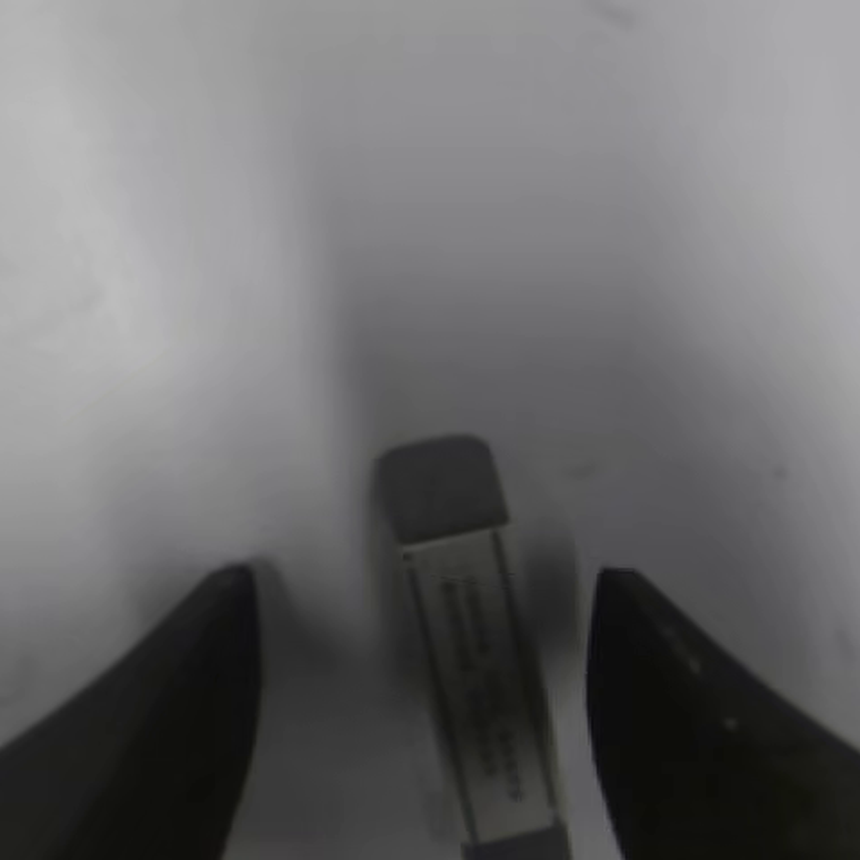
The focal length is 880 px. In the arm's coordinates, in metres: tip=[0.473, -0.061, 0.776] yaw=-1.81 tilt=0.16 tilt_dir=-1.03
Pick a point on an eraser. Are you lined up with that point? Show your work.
Eraser: pixel (472, 681)
Where the gripper would land: (419, 629)
Offset right in the image ~ 0.007 m
Offset up in the image ~ -0.009 m
Image right, in the arm's axes = (cos(yaw), sin(yaw)) = (cos(-1.81), sin(-1.81)) = (-0.237, -0.972)
Image up, in the arm's axes = (-sin(yaw), cos(yaw)) = (0.972, -0.237)
Move = offset right * image right + offset up * image up = 0.007 * (-0.237, -0.972) + (-0.009) * (0.972, -0.237) = (-0.010, -0.005) m
Goal = tip + move = (0.473, -0.061) + (-0.010, -0.005) = (0.463, -0.066) m
Distance to move = sqrt((-0.010)**2 + (-0.005)**2) = 0.011 m
Lined up (within 0.02 m)? 0.011 < 0.02, so yes
